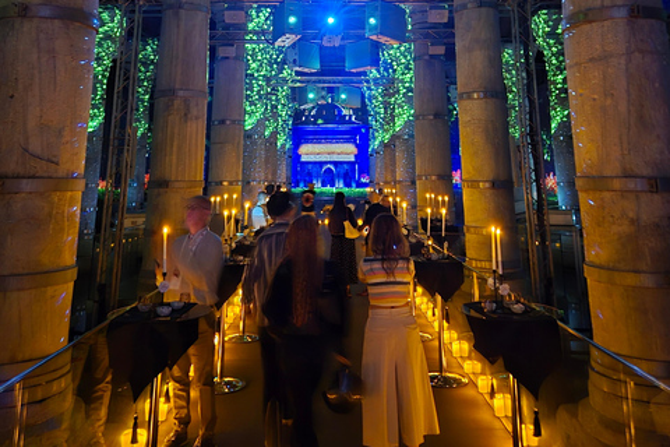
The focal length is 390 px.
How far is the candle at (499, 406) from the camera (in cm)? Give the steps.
Edge pixels: (498, 393), (499, 417)
Real span ~ 21.0 cm
Apparent span = sqrt((499 - 498)**2 + (417 - 393)**2) = 24 px
Distance = focal length * real span / apparent span = 390 * 21.0 / 24 = 341.2 cm
